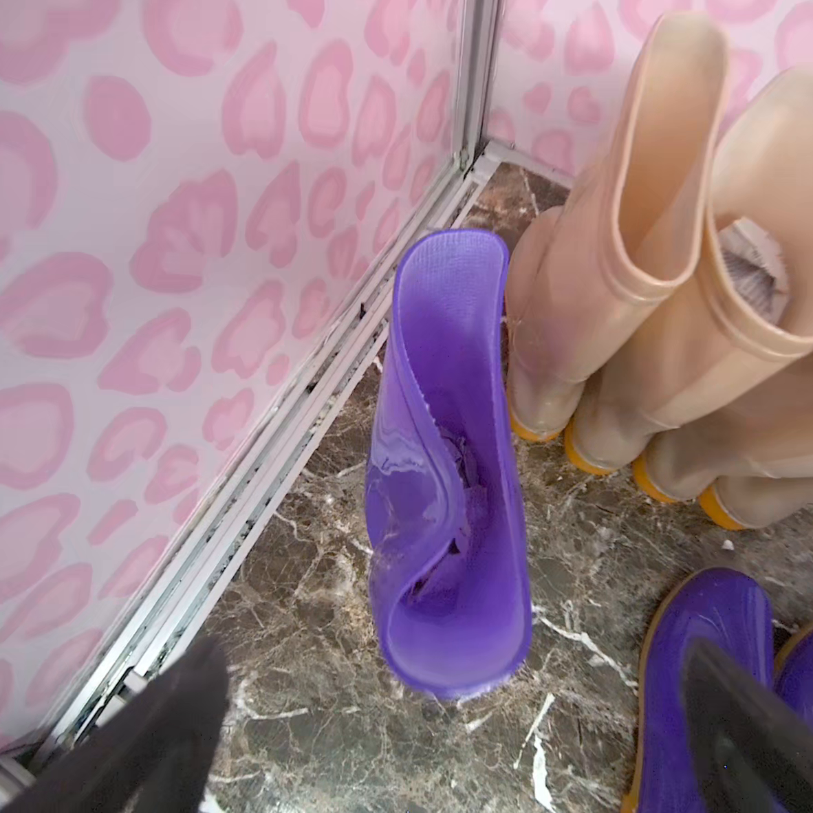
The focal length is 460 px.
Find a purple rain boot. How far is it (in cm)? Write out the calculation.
Position in the image: (445, 518)
Edges: (426, 237), (456, 696)
Apparent span = √((456 − 426)² + (696 − 237)²) = 460 px
Physical span ≈ 14.8 cm
Distance = focal length × physical span ÷ apparent span = 460 × 14.8 ÷ 460 = 14.8 cm
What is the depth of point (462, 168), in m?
0.599
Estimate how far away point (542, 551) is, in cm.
40.4
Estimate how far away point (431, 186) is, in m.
0.601
